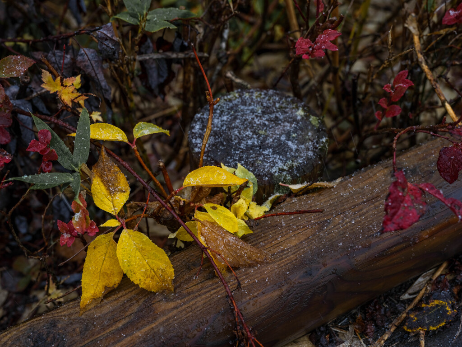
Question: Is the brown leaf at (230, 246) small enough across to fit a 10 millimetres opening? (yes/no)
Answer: no

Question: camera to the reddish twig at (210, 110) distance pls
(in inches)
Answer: around 18.1 inches

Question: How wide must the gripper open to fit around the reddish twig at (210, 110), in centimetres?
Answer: around 0.4 centimetres

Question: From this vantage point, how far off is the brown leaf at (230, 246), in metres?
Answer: around 0.408 metres

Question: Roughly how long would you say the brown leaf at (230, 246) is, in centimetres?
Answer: around 6.3 centimetres

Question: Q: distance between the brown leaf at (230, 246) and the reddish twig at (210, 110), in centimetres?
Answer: around 12.9 centimetres

